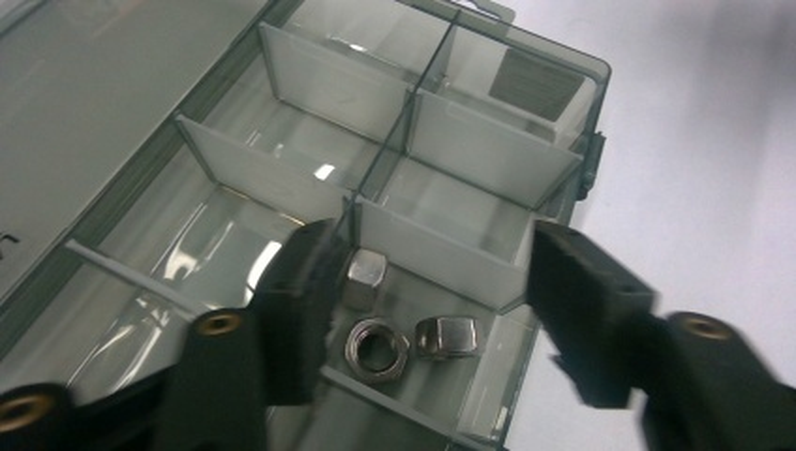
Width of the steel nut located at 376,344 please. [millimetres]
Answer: 21 millimetres
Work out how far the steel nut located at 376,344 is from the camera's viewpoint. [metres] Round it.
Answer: 0.15 metres
